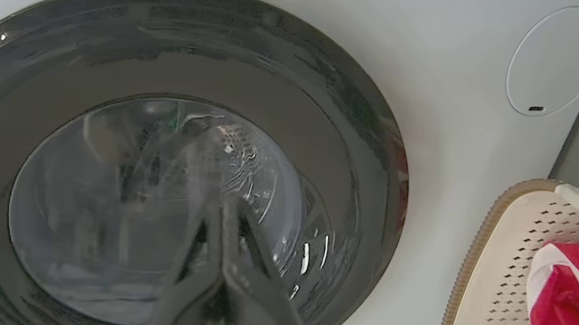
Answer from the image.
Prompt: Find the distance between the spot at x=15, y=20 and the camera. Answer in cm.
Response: 27.1 centimeters

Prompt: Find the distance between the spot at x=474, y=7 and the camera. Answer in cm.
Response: 38.7 centimeters

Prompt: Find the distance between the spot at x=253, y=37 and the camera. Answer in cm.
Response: 32.0 centimeters

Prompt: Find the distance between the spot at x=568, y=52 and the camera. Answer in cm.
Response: 43.5 centimeters

